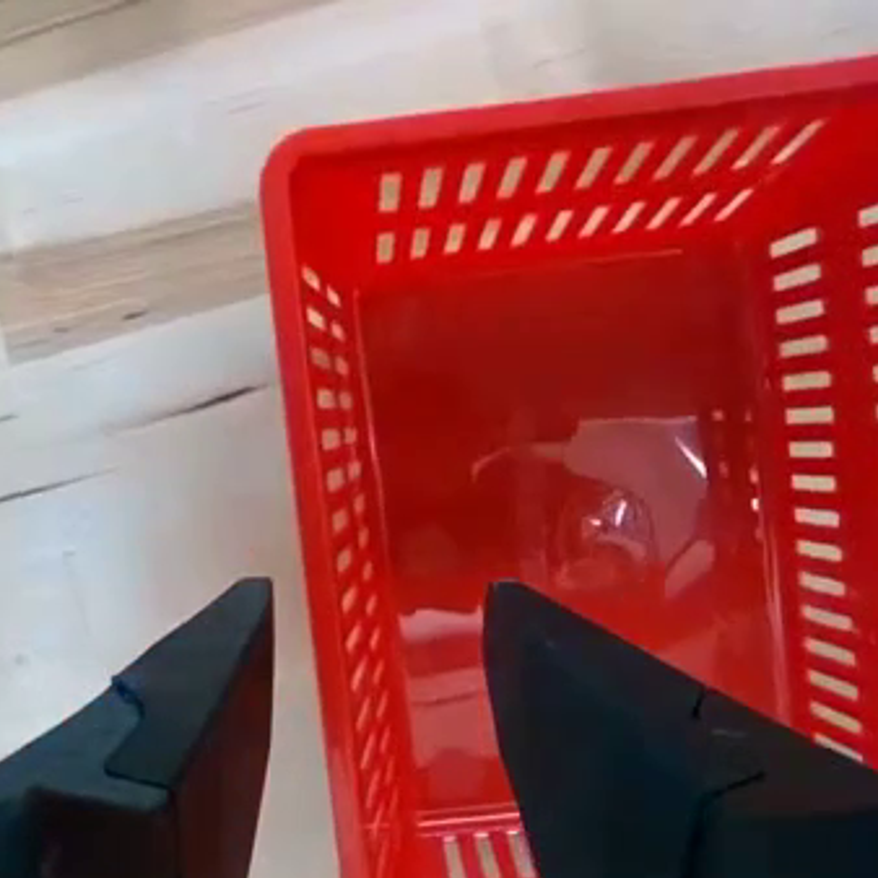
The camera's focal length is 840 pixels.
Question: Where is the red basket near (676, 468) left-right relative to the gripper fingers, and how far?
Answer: right by 2.8 in

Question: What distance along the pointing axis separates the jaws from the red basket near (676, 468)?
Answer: 3.2 in

